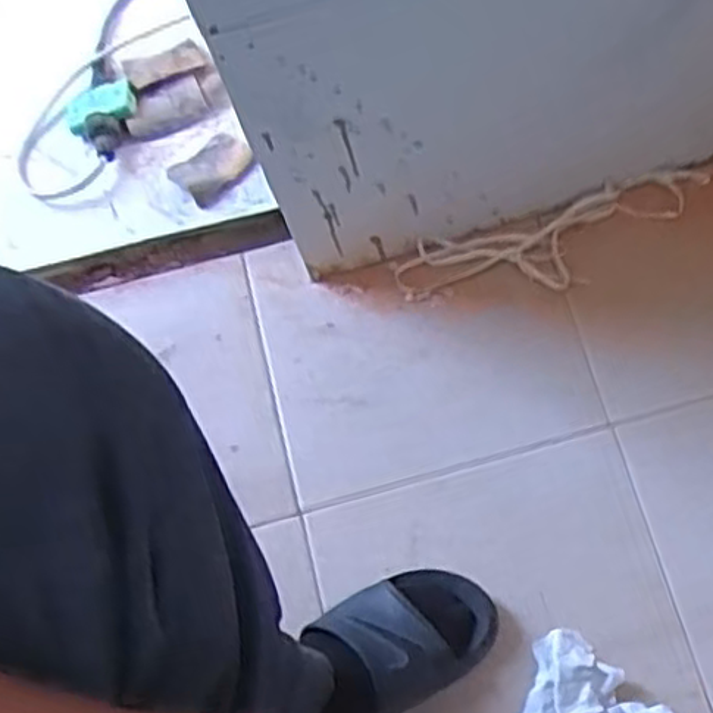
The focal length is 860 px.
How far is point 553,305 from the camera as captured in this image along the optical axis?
0.872m

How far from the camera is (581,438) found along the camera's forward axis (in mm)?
781

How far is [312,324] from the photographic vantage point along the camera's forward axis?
3.022ft

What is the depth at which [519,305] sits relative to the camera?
2.882 ft

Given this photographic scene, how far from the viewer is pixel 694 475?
2.413 ft

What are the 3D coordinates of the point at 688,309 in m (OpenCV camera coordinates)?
(0.328, -0.049, 0.836)

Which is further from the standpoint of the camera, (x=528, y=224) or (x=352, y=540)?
(x=528, y=224)

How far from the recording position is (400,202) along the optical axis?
2.869 ft

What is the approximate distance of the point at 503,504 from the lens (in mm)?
766

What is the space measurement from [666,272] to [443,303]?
0.748 feet

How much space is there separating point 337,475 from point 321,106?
30.8 centimetres

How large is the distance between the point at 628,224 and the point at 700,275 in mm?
92

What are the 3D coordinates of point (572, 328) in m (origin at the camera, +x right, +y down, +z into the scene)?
(0.215, -0.028, 0.854)

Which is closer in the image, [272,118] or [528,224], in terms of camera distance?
[272,118]

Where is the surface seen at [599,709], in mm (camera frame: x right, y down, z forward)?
(191, 279, 631)

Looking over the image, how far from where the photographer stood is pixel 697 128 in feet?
2.878

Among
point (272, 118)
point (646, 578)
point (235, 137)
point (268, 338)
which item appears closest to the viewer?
point (646, 578)

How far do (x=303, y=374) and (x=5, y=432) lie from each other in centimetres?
57.7

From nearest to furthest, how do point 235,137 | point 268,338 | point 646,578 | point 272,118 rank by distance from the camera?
point 646,578 → point 272,118 → point 268,338 → point 235,137

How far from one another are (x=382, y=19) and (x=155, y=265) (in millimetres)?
395

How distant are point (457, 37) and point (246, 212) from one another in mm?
311

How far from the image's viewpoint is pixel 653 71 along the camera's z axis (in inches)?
32.66

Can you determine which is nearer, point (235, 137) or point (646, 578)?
point (646, 578)
